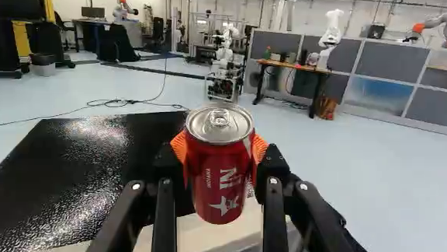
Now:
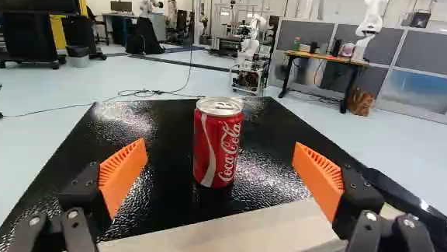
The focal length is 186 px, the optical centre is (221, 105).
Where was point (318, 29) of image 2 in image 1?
[287, 39]
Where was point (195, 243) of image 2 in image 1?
hidden
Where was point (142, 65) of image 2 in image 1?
[115, 73]
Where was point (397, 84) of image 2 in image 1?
[358, 90]
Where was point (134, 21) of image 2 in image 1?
[107, 27]
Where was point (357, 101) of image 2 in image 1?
[323, 106]
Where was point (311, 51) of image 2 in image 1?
[281, 60]
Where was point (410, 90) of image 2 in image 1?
[370, 95]
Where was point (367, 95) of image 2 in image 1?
[331, 100]
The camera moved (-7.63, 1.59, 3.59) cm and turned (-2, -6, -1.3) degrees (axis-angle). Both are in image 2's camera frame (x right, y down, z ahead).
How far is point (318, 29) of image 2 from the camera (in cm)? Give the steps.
Same point in image 1: (287, 39)
Lens distortion: small
With the camera's turn undone = (287, 39) rotated by (2, 6, 1.3) degrees = (313, 30)
Parallax in x = 313 − 318 = -5 px, too small to triangulate
Depth by eye ≈ 292.8 cm
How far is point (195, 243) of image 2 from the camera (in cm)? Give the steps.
Same point in image 1: hidden, so can't triangulate
Depth by eye ≈ 18.1 cm
